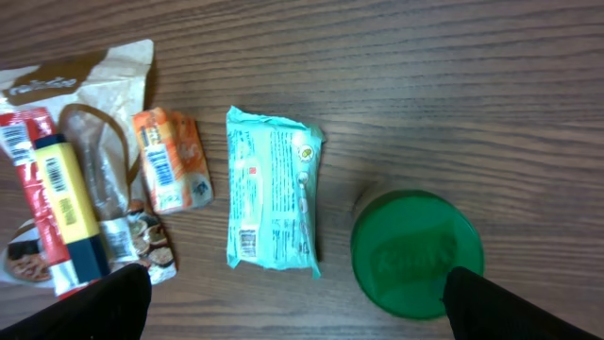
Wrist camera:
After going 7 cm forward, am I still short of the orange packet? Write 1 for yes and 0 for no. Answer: 1
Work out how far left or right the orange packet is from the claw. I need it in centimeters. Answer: 9.1 cm to the left
